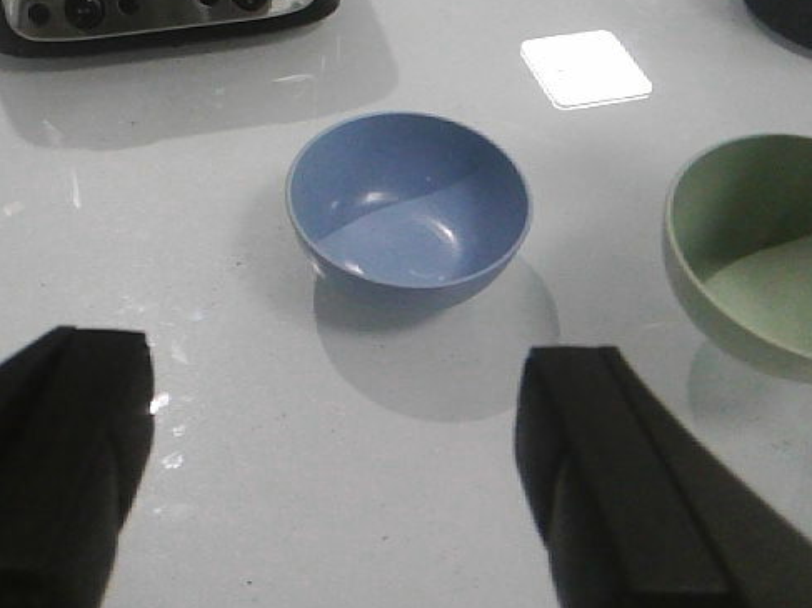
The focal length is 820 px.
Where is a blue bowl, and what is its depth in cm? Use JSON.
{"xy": [409, 209], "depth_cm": 50.7}
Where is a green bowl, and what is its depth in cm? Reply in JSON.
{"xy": [772, 282], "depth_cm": 43.2}
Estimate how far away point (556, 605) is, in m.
0.356
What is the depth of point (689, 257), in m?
0.432
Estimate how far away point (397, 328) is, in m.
0.453
